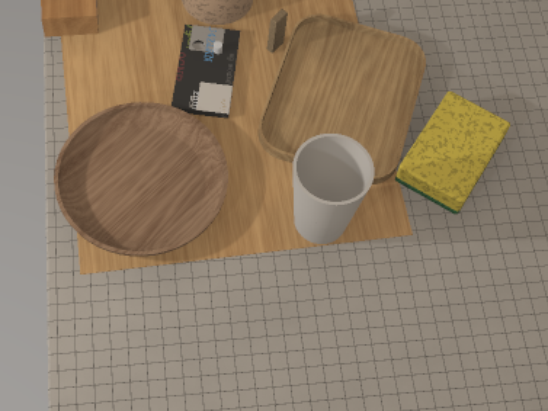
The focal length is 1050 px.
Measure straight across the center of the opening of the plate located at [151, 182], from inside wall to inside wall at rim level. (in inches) 6.0 inches.
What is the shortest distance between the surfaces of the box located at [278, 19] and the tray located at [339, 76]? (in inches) 0.2 inches.
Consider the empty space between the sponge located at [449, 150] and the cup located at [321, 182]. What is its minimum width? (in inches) 2.3 inches.
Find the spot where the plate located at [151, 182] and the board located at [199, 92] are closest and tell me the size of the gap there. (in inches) 0.3 inches.
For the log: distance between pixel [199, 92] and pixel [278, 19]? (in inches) 4.1 inches.
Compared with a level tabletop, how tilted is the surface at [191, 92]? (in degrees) 0°.
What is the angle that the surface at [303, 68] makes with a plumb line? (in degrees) 90°.
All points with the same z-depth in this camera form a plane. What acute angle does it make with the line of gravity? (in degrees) 63°.
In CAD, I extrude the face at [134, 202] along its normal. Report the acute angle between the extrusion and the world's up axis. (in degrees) 0°.
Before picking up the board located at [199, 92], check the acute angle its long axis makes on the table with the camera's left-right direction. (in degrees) 85°.
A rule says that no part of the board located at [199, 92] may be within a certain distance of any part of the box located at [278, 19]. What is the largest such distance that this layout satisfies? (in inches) 1.1 inches.
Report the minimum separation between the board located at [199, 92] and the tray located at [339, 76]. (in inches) 1.2 inches.
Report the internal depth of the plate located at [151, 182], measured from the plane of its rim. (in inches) 0.6 inches.
